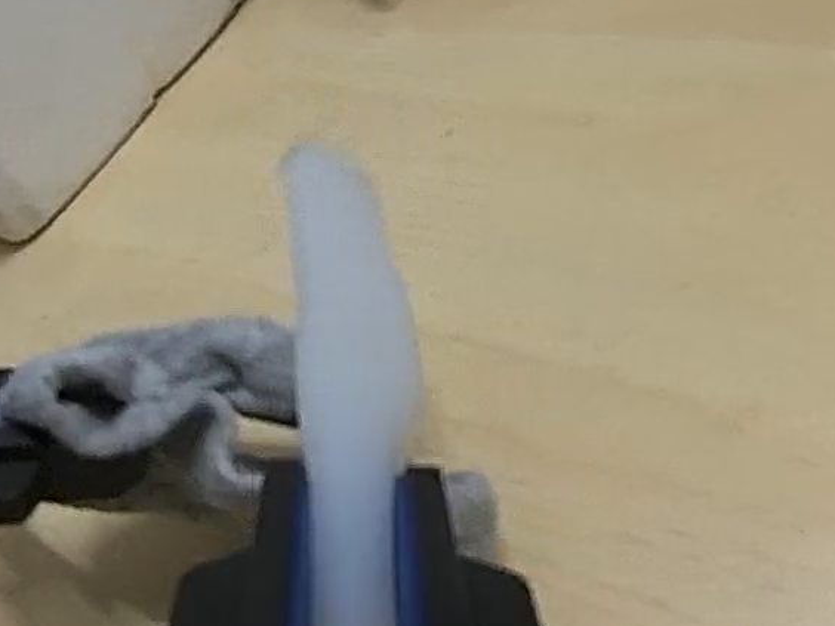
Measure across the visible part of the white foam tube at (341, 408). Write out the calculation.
Actual span ≈ 1.8 cm
Edges: (297, 411), (418, 405)
Span in pixels = √((418 - 297)² + (411 - 405)²) = 121 px
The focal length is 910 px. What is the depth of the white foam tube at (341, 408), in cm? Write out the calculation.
Depth = focal length × actual span / span in pixels = 910 × 1.8 / 121 = 13.5 cm
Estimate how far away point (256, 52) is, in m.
0.379
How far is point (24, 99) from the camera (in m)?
0.332
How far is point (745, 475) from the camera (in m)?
0.169
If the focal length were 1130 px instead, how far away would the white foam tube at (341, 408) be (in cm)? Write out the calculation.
Depth = focal length × actual span / span in pixels = 1130 × 1.8 / 121 = 16.8 cm
